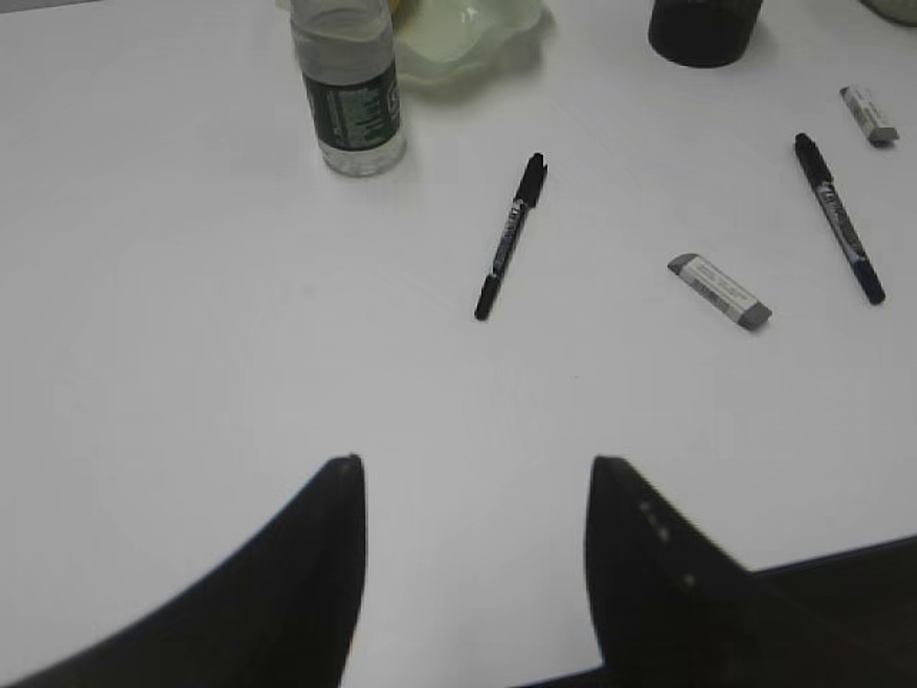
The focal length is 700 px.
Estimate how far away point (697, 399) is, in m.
0.387
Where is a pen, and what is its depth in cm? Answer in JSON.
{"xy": [510, 234], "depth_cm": 44.7}
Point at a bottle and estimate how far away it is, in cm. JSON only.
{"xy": [351, 99], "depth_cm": 43.4}
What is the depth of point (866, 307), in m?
0.420
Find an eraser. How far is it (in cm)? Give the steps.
Position in the image: (719, 288)
Endpoints: (679, 257), (763, 324)
Span in pixels = sqrt((763 - 679)**2 + (324 - 257)**2) = 107 px
Actual span ~ 6.3 cm
Distance from the camera = focal length * actual span / span in pixels = 700 * 6.3 / 107 = 41.2 cm
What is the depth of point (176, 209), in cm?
47.6
